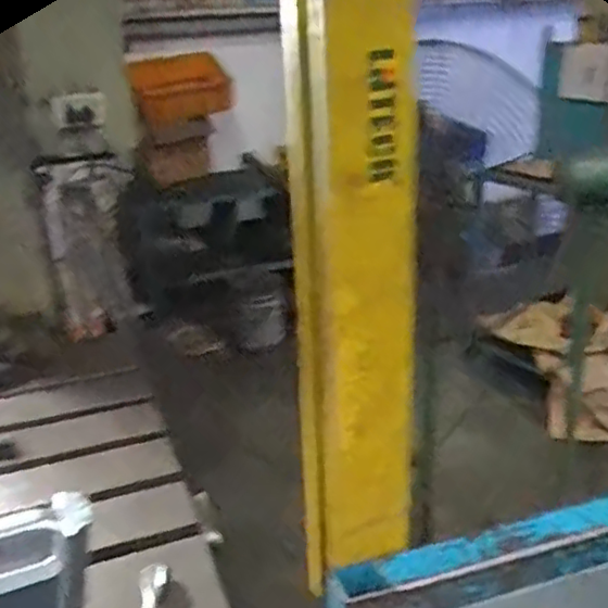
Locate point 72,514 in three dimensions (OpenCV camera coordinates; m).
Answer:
(-0.201, 0.182, 0.616)

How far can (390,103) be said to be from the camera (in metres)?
0.46

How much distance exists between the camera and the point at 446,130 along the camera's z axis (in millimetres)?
1632

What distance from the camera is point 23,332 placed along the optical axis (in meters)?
1.02

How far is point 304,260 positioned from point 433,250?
1.30 m

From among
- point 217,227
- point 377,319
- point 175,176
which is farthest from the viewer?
point 217,227

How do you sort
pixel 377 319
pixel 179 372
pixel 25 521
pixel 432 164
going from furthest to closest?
pixel 432 164, pixel 179 372, pixel 25 521, pixel 377 319

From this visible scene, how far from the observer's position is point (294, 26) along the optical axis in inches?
17.26

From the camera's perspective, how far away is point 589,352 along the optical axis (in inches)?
89.59

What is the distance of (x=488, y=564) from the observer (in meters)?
0.57

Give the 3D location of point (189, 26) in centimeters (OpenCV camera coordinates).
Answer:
(-44.7, -108.3, 274.1)

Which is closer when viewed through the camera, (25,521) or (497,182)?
(25,521)

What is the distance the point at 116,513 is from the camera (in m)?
0.77

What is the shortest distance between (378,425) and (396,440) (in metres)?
0.03

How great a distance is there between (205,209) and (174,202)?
0.17 metres

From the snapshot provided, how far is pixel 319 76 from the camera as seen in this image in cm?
43.0

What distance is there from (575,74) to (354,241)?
2.16 metres

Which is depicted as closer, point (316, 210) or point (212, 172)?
point (316, 210)

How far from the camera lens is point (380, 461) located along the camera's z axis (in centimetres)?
54.9

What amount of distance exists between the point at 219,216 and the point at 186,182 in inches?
9.90

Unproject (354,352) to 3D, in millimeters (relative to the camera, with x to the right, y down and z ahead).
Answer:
(36, 34, 502)

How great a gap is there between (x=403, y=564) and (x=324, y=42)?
392 mm

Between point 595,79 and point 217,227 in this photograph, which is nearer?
point 595,79
